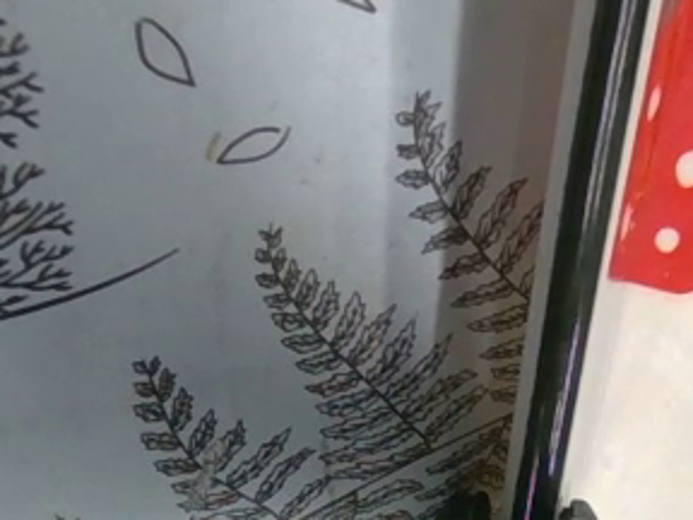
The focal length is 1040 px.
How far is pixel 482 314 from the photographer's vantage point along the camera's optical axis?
125 mm

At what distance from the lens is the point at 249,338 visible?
0.11 metres

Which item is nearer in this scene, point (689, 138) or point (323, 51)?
point (323, 51)

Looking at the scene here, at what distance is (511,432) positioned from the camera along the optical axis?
141mm

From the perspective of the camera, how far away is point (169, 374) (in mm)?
109

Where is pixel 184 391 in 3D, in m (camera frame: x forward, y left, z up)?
(0.111, 0.016, -0.014)

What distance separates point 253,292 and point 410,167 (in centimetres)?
2.0

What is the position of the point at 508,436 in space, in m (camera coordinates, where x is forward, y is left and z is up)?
(0.141, -0.023, -0.025)

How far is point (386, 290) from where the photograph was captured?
116 mm

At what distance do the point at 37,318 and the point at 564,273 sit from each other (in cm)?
5.7

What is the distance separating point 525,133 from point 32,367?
2.17 inches

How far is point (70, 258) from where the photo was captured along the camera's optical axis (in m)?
0.10

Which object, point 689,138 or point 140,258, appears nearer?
point 140,258

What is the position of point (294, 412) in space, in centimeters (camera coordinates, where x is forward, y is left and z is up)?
(12.0, 0.6, -1.8)

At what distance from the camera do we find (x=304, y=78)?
98mm

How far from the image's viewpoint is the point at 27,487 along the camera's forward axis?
10.8 cm

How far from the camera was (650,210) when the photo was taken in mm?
126

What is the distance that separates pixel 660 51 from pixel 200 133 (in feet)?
0.17

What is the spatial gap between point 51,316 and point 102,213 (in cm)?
1.1
